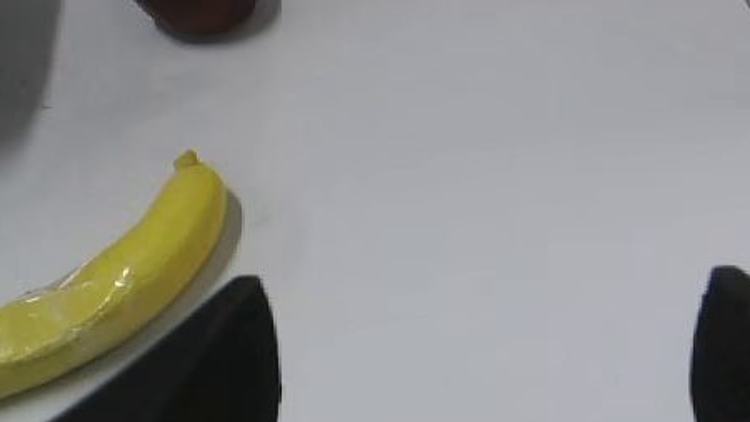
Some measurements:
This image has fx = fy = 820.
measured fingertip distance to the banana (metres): 0.290
